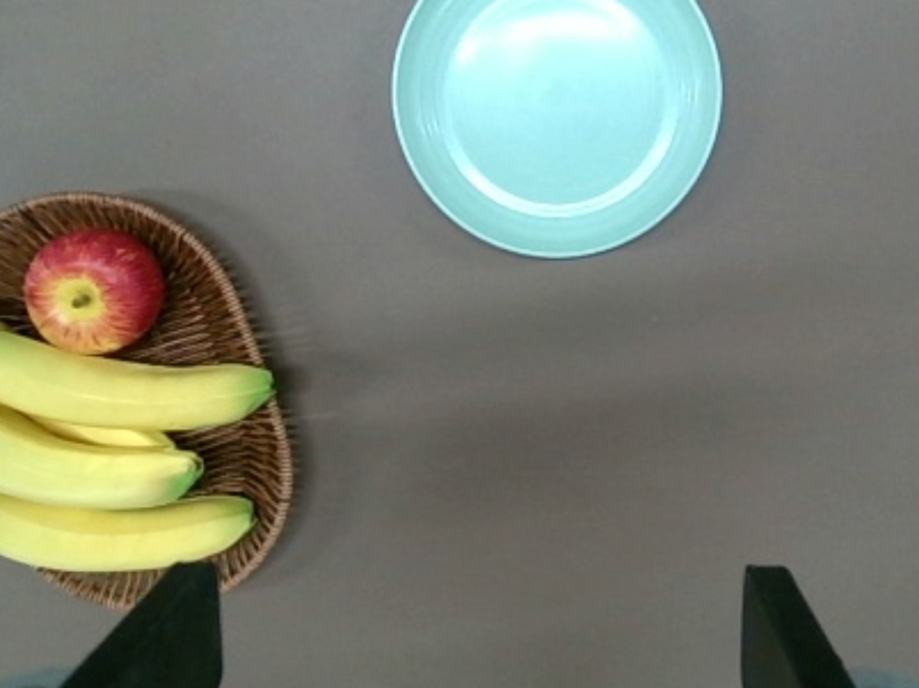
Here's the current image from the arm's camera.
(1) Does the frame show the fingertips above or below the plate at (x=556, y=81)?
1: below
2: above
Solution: 1: below
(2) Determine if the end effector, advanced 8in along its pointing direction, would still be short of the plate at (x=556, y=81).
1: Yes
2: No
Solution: 1: Yes
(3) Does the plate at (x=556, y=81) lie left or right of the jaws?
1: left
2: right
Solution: 2: right
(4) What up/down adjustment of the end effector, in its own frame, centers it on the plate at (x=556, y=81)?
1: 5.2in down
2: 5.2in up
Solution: 2: 5.2in up
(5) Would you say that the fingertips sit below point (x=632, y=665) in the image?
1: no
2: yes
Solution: 1: no
